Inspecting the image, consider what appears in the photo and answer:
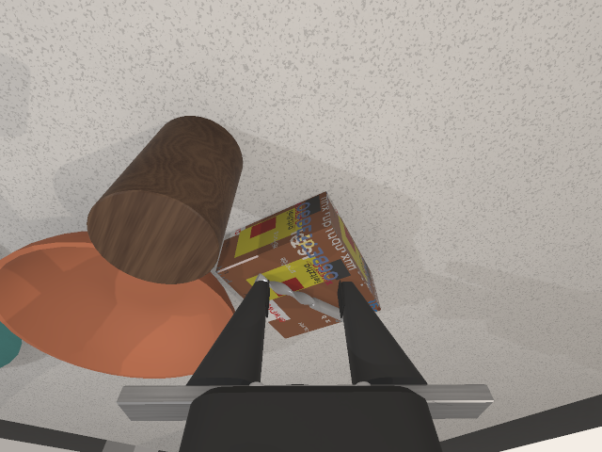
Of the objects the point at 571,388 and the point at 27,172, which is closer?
the point at 27,172

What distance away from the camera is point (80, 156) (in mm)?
162

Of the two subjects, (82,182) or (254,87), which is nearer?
(254,87)

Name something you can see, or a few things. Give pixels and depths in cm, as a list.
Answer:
- bowl [108, 311]: 23.5 cm
- box [298, 262]: 16.8 cm
- cylinder [170, 203]: 10.0 cm

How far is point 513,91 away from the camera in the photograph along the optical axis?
0.14m

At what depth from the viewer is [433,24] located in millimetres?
127

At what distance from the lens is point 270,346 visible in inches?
11.34

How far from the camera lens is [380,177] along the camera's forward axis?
17.3 cm

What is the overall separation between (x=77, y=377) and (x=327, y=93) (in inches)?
14.90

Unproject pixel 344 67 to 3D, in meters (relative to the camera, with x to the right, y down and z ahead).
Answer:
(0.020, -0.071, 0.137)

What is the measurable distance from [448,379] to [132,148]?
14.83 inches

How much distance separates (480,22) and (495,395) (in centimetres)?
41.2

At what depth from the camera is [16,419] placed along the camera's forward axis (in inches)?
15.49

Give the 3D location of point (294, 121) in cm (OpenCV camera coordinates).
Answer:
(-0.3, -5.2, 15.2)

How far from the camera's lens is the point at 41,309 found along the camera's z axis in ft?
0.68

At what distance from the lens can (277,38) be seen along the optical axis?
0.424 ft

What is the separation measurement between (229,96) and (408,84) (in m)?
0.08

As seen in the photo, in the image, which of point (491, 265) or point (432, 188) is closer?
point (432, 188)
